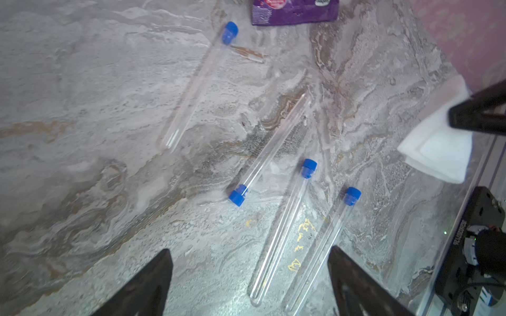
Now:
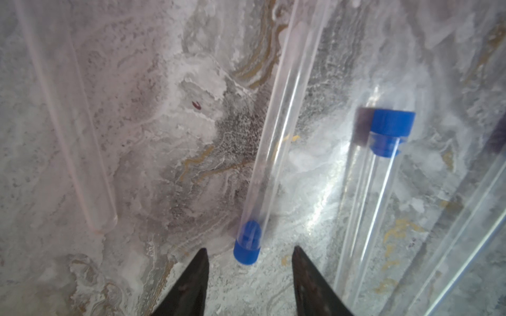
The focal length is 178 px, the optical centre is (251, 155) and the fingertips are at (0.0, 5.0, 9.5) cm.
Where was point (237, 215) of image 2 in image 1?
[235, 182]
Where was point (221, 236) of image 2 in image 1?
[221, 190]
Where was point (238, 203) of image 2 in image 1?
[239, 175]
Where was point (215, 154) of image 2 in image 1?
[240, 146]
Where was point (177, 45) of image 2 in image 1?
[247, 101]
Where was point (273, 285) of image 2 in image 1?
[234, 240]
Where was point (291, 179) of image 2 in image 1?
[267, 174]
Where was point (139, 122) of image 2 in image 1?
[215, 116]
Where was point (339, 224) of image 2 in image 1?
[281, 209]
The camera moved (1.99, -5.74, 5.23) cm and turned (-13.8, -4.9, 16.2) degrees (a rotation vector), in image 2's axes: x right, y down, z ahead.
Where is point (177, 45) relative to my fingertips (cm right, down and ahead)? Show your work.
Same point in image 1: (247, 101)
Lens distortion: small, but non-square pixels can throw off triangulation
Depth ≈ 12.2 cm
Right of the camera ≈ -5.1 cm
Down from the camera ≈ -7.1 cm
From the fingertips = (right, down, depth) - fingertips = (-5.1, -7.1, 12.2) - (0.0, 5.0, 9.5) = (-5.1, -12.1, 2.7) cm
Between the fingers? no
